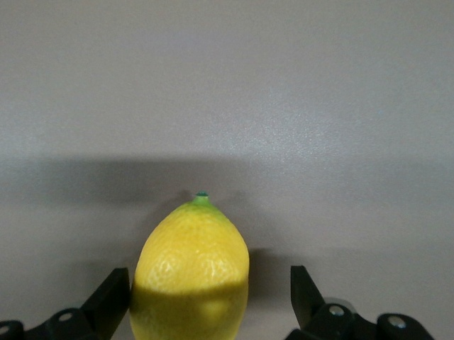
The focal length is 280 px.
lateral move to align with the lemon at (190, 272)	0.7 cm to the left
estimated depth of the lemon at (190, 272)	12.4 cm
